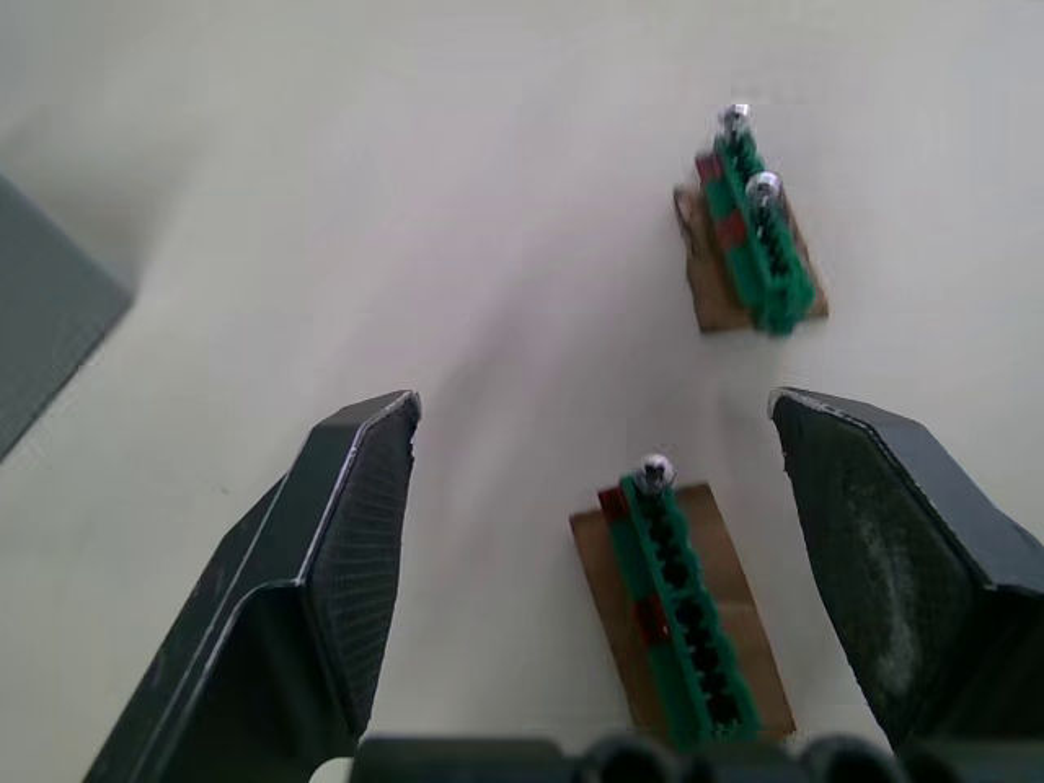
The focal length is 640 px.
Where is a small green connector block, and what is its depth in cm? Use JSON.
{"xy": [708, 705], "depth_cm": 9.2}
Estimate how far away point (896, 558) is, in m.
0.068
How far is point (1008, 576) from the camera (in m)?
0.057
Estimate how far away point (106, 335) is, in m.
0.158
